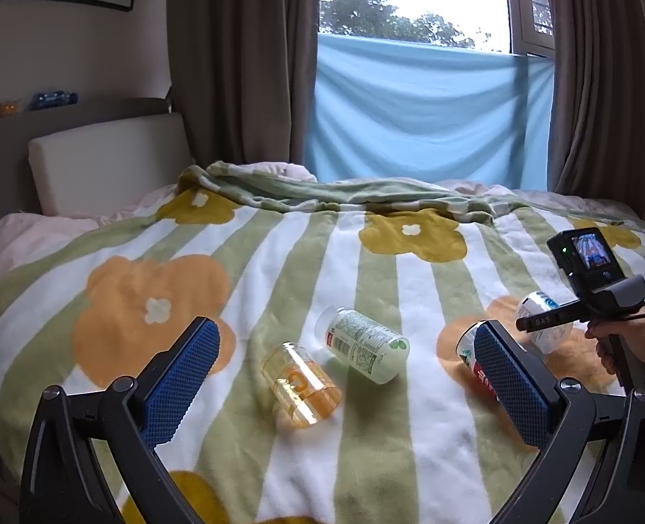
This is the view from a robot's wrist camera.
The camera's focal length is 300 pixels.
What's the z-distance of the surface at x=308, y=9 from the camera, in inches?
Roughly 31.6 in
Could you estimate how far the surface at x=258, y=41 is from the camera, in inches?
Roughly 34.2 in
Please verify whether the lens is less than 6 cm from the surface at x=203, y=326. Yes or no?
No
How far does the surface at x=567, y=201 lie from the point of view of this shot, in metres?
Roughly 0.824 m
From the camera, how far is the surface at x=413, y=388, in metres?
Roughly 0.323 m
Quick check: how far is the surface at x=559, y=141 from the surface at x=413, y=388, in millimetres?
Roughly 1195 mm
